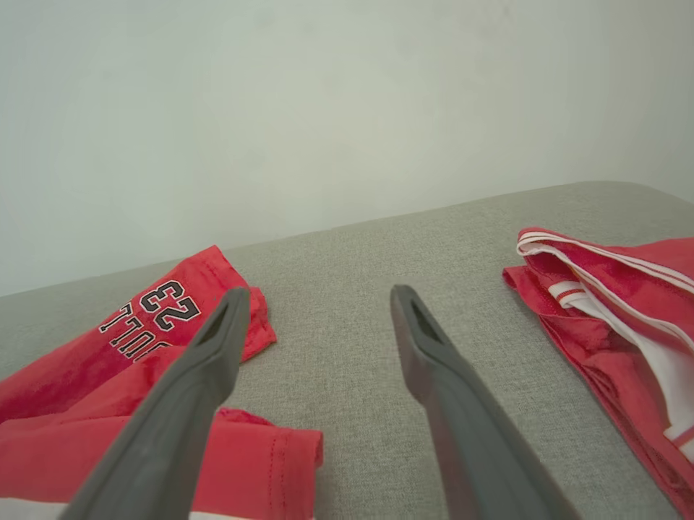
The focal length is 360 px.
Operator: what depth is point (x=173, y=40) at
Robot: 0.502 m.
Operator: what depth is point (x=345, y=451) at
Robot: 0.177 m.
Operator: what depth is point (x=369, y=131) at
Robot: 0.562 m.
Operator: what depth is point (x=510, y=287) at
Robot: 0.267 m.
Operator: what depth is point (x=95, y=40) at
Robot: 0.498 m.
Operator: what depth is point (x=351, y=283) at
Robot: 0.307 m.
